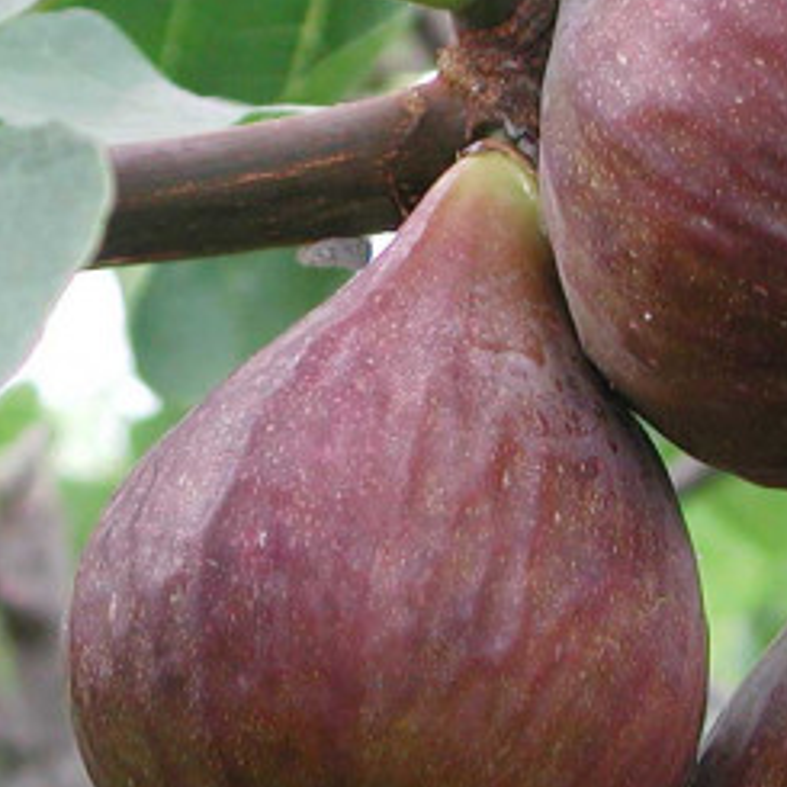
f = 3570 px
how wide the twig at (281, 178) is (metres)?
0.010 metres
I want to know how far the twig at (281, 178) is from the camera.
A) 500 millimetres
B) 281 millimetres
B
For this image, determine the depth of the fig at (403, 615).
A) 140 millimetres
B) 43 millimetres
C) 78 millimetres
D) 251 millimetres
D
